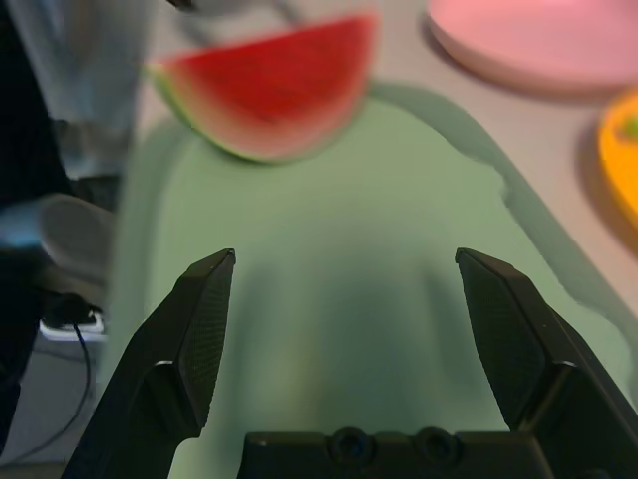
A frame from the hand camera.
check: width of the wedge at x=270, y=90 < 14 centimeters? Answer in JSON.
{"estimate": true}
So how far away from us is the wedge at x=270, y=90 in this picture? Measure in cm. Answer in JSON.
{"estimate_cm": 20.6}
